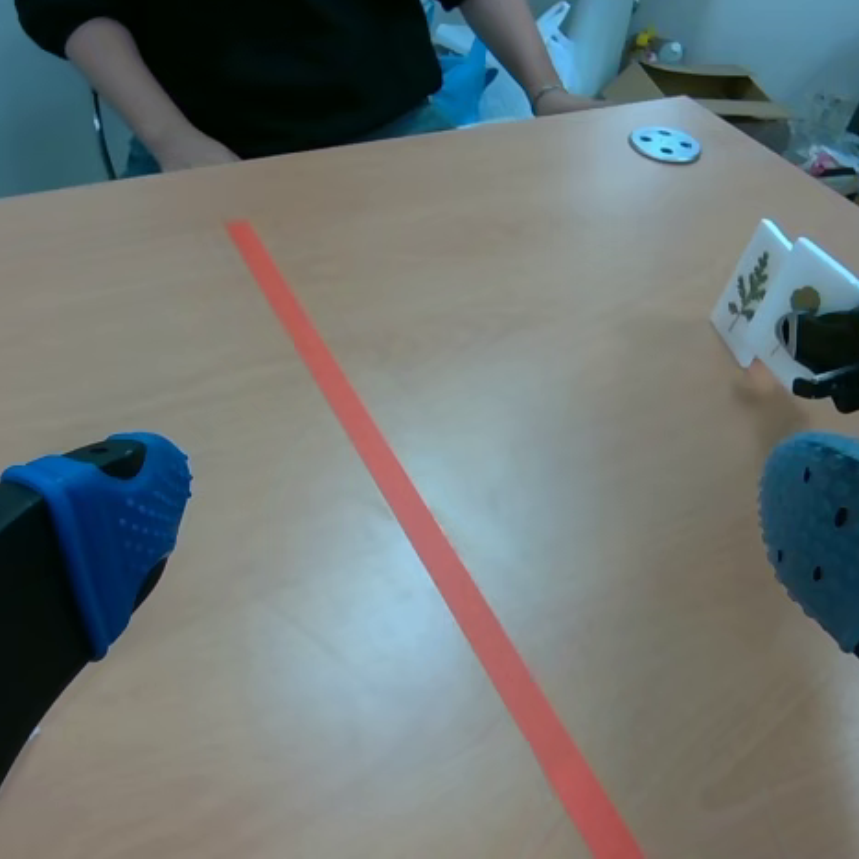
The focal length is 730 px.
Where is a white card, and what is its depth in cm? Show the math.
Location: (762, 262)
Edge pixels: (729, 346), (772, 221)
Apparent span = √((772 - 729)² + (346 - 221)²) = 132 px
Physical span ≈ 9.2 cm
Depth = focal length · physical span / apparent span = 730 · 9.2 / 132 = 50.9 cm
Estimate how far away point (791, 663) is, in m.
0.371
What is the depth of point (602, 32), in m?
1.950
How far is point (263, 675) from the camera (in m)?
0.342
